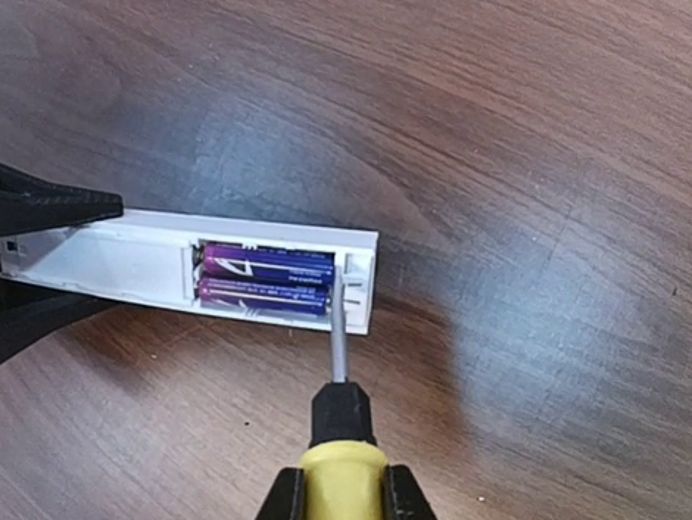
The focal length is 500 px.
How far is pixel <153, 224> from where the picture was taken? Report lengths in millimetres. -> 159 millimetres from the camera.
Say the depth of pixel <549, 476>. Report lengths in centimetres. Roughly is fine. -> 15 centimetres, roughly.
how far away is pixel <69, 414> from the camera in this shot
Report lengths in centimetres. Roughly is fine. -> It's about 21 centimetres away.
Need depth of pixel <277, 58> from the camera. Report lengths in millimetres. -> 206 millimetres.
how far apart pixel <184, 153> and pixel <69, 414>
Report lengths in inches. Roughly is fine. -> Just about 5 inches.
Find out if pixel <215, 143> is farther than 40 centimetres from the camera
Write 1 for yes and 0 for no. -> 0
